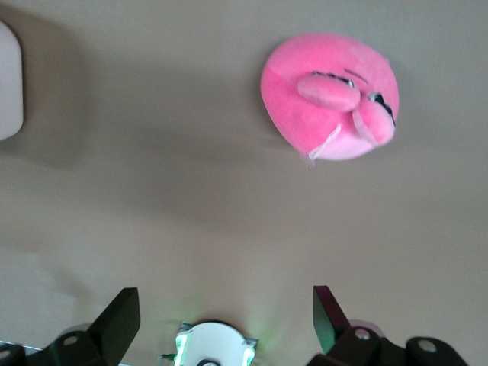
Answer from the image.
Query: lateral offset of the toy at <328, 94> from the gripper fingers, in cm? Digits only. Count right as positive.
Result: 9.3
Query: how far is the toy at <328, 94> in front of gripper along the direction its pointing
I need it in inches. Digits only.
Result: 5.6
